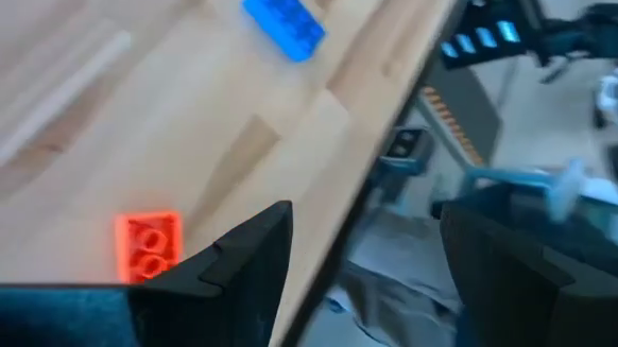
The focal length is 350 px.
If a cloth is pulled across the picture starting from the left edge, which gets covered first: the orange oblong block @ (150, 245) or the blue block @ (272, 3)? Format: JSON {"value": "the orange oblong block"}
In top-left-origin pixel coordinates, would checking whether the y of the blue block @ (272, 3) exceeds the y of the orange oblong block @ (150, 245) return true? Format: JSON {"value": "no"}
For an arm entering from the left edge of the camera's view, which of the blue block @ (272, 3) or the orange oblong block @ (150, 245) is first in line? Format: JSON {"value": "the orange oblong block"}
After turning the picture upside down, would the orange oblong block @ (150, 245) end up nearer the bottom edge than the blue block @ (272, 3)? Format: JSON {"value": "no"}
